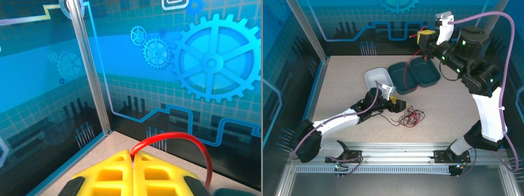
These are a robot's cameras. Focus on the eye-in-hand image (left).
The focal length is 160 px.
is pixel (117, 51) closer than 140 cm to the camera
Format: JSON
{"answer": true}
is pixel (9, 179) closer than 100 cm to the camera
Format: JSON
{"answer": true}
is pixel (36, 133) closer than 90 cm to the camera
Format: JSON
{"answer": true}
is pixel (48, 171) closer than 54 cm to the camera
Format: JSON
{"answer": false}
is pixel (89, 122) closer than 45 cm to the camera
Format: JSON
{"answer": false}
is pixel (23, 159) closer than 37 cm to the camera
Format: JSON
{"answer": false}
